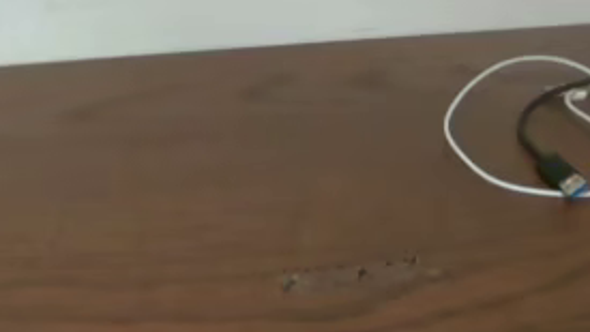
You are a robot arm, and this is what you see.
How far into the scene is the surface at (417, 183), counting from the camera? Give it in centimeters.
43.0 centimeters.
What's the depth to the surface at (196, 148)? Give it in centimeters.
47.4 centimeters.
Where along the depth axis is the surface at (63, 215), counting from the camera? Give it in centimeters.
41.5 centimeters.
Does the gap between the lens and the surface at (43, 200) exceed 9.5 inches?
Yes.
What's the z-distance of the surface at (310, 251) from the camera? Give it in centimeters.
37.9 centimeters.
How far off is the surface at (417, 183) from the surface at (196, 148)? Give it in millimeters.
150 millimeters.
